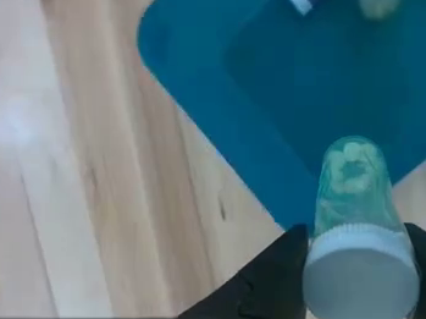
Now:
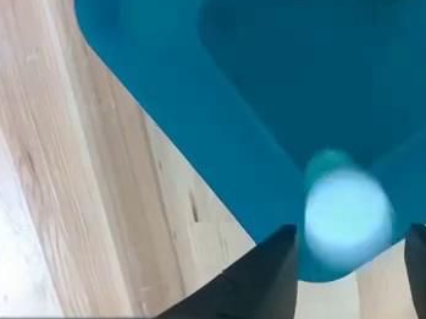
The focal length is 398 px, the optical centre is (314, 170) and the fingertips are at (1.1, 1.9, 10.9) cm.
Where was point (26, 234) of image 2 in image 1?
[87, 236]
